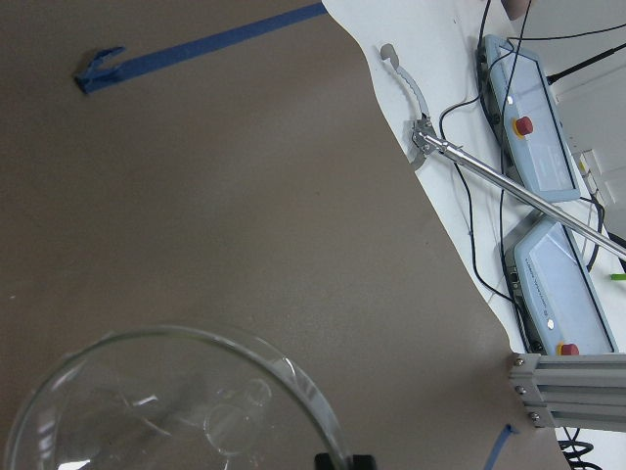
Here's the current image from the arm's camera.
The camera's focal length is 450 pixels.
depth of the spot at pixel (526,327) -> It's about 69.4 centimetres away.
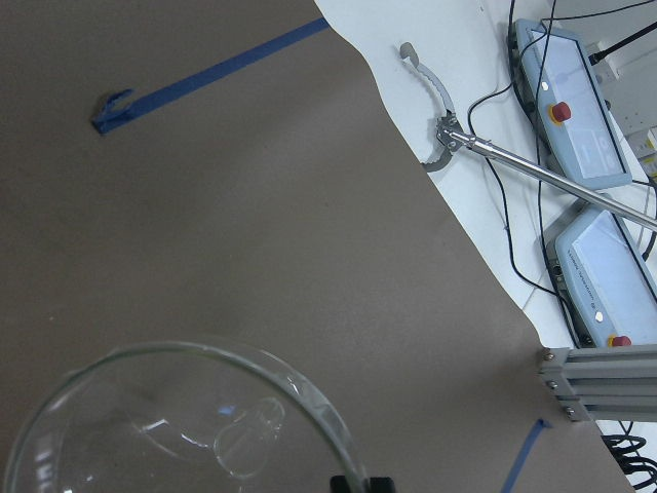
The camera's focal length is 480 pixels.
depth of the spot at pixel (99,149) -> It's about 27.8 centimetres away.
